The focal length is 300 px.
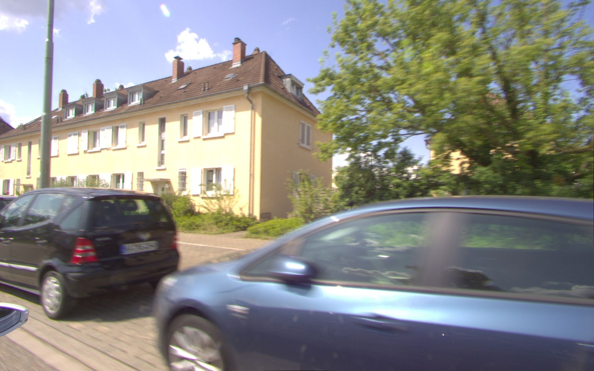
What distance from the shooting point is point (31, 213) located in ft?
14.2

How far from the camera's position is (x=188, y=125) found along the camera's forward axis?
16.2 metres

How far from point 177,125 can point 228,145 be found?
12.7 feet

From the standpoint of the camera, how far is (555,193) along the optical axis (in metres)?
8.18

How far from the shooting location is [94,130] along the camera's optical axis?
20764mm

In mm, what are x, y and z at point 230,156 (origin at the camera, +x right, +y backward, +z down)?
(-3249, -14759, -1602)

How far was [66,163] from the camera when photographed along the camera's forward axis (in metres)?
22.0

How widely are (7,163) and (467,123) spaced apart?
35.6m

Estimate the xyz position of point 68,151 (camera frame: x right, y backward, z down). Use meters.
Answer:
(-16.49, -21.93, -2.77)

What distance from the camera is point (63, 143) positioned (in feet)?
73.3

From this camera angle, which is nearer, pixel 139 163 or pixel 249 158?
pixel 249 158

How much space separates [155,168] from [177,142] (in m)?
2.16

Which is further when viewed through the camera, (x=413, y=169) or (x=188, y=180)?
(x=188, y=180)

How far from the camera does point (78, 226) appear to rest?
368 cm

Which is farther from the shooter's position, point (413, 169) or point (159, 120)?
point (159, 120)

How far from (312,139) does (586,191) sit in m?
12.7

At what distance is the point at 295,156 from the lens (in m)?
16.8

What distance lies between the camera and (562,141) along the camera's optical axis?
28.5ft

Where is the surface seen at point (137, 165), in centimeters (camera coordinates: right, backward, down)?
(-957, -1813, -145)

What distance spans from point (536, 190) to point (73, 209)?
1058 cm

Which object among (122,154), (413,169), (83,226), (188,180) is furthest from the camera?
(122,154)

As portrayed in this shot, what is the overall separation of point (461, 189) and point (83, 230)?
953cm

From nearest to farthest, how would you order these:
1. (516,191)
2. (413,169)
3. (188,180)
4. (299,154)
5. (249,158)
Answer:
(516,191), (413,169), (249,158), (188,180), (299,154)
